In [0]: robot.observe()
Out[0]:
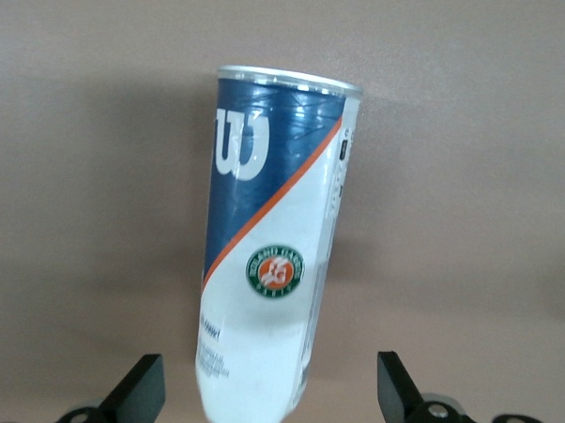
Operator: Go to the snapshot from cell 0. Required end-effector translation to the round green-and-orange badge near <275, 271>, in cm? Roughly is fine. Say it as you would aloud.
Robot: Right by zero centimetres; up by three centimetres; forward by three centimetres
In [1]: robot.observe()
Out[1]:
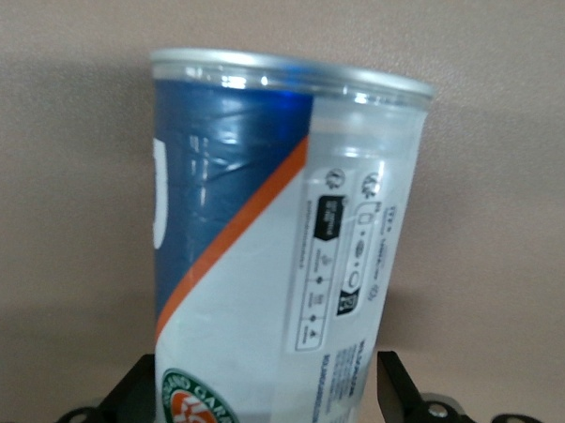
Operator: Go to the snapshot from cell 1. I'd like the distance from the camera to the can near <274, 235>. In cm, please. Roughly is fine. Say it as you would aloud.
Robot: Nine centimetres
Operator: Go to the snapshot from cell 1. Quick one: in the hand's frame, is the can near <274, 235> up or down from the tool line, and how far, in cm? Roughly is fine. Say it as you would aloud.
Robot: Up by seven centimetres
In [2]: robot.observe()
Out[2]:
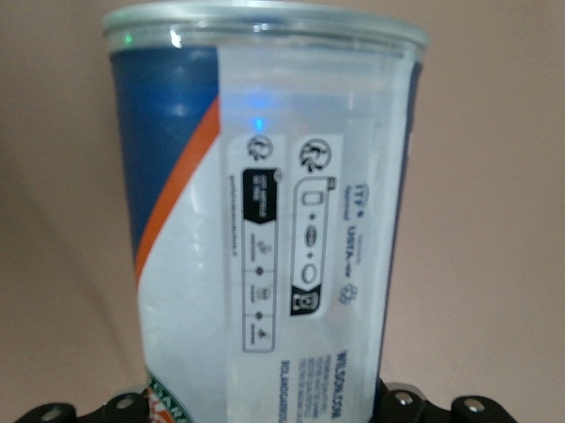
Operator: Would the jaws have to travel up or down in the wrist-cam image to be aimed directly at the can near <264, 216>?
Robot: Up
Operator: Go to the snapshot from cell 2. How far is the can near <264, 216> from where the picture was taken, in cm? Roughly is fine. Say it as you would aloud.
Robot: Eight centimetres
